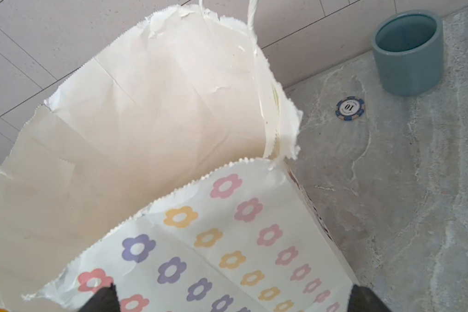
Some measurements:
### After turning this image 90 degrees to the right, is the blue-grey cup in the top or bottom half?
bottom

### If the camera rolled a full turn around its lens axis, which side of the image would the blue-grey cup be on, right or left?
right

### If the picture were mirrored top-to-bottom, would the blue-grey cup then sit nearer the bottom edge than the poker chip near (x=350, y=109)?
yes

